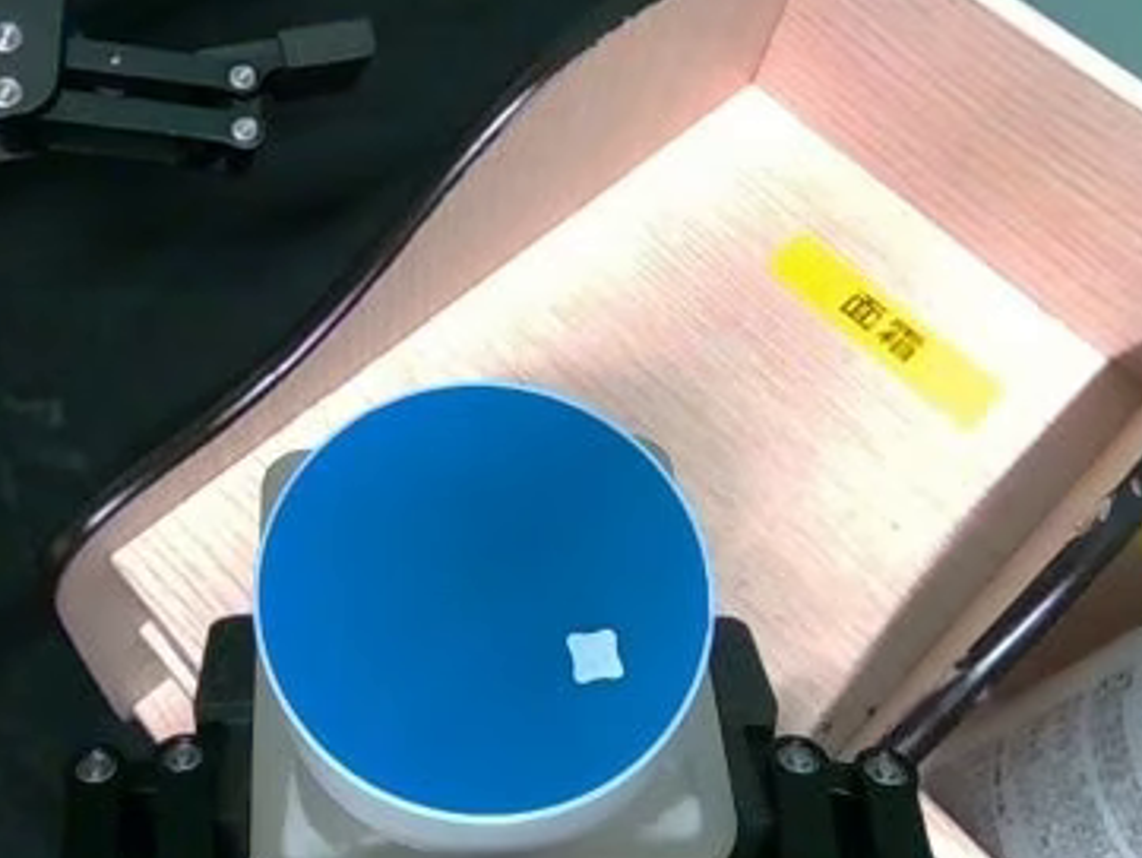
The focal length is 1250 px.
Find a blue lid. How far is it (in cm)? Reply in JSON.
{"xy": [482, 584], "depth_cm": 12.7}
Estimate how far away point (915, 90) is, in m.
0.248
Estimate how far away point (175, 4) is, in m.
0.399
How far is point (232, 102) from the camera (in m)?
0.231
